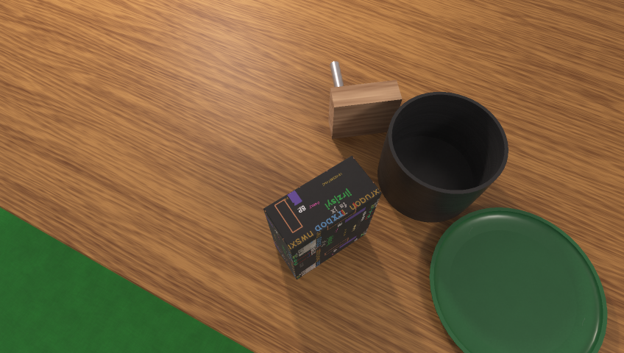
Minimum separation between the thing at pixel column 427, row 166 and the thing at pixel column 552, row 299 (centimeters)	0.6
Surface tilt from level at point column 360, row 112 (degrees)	90
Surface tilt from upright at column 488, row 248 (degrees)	90
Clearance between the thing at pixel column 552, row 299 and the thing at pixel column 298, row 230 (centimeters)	8.7
